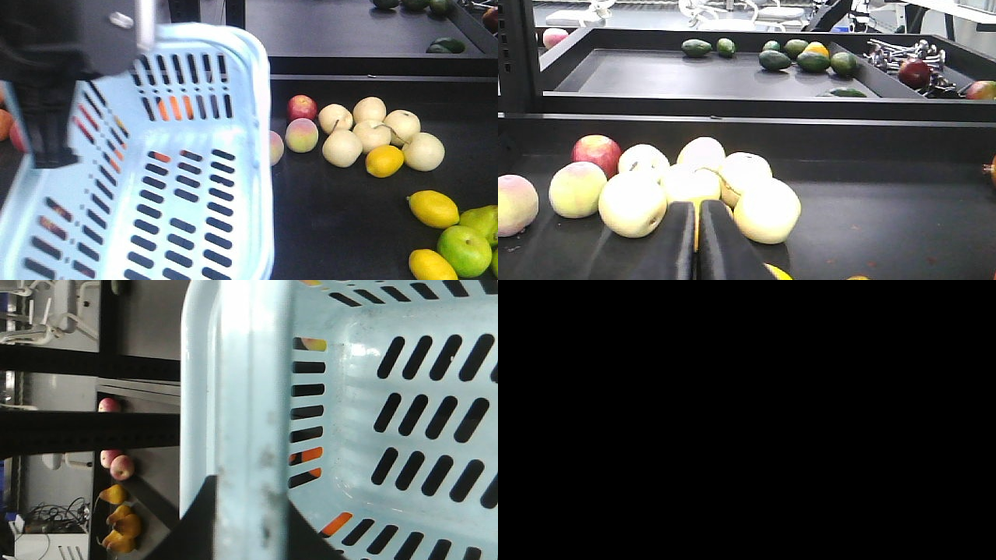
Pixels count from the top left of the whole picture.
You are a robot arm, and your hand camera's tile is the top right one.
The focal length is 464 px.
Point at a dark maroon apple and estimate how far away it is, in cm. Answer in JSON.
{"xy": [913, 73], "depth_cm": 118.9}
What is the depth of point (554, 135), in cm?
81.8
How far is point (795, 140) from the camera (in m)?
0.816
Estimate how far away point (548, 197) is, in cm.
69.7
